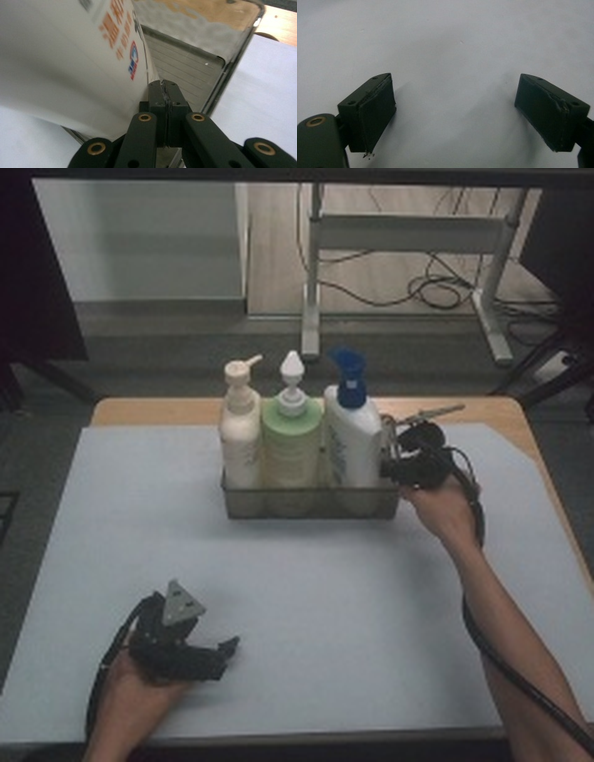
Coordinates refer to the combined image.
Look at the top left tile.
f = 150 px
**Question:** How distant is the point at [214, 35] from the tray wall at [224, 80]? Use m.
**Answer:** 0.051 metres

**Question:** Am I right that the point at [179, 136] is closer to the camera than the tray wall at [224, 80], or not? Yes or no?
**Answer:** yes

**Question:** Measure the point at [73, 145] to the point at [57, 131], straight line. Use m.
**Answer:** 0.026 metres

